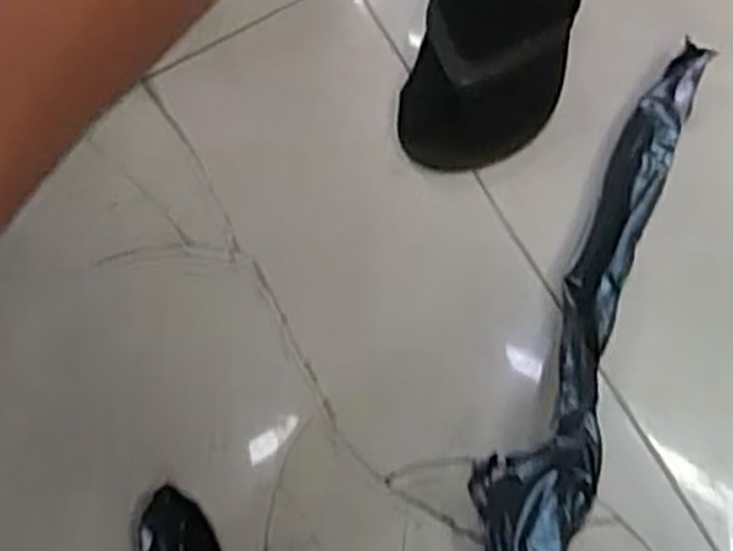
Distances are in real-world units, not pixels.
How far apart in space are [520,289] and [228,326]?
0.215 meters

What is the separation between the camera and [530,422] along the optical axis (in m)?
0.654

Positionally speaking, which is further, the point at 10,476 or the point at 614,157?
the point at 614,157

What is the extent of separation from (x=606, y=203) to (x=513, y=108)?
10.5 cm

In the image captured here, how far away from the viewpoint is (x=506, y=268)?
2.267ft

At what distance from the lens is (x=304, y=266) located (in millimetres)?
698

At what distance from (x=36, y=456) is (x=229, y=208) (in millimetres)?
221

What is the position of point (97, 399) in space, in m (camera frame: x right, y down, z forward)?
(-0.184, 0.085, 0.644)

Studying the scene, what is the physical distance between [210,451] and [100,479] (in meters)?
0.075

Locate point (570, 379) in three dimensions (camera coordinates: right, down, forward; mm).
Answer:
(134, 68, 610)

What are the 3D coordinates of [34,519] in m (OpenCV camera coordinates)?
(-0.216, 0.159, 0.611)

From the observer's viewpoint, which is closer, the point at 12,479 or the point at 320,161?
the point at 12,479

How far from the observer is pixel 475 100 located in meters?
0.720

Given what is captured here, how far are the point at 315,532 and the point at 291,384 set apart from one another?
105 millimetres

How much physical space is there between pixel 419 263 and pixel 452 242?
0.030 metres

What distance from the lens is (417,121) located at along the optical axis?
718 millimetres

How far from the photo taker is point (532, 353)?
0.669 m

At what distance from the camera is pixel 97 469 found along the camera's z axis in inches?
24.88

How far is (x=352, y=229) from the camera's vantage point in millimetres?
706

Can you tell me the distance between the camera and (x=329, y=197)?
71.0cm

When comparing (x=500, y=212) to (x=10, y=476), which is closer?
(x=10, y=476)
